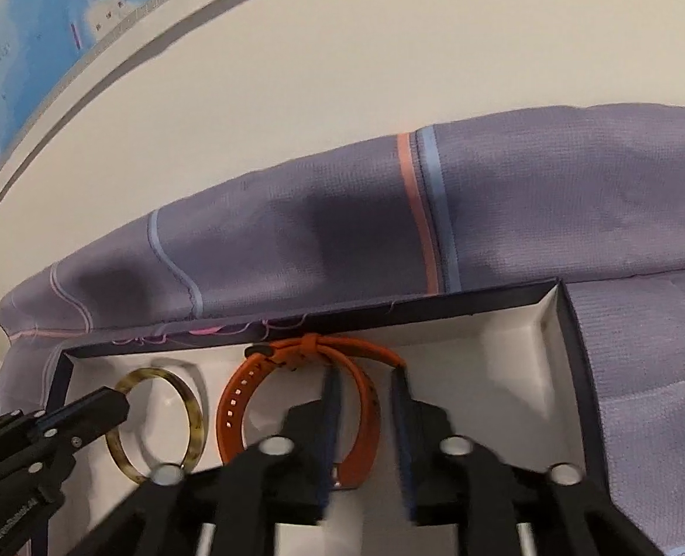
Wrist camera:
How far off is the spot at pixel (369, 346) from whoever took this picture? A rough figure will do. 0.13 meters.
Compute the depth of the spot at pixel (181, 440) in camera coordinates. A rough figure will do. 0.16 meters.
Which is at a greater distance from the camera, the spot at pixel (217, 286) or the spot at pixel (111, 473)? The spot at pixel (217, 286).
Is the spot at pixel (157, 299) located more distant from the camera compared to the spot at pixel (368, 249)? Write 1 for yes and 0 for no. 1
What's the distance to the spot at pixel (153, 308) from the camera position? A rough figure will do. 0.26 meters.
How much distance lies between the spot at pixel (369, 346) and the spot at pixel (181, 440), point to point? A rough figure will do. 0.11 meters.
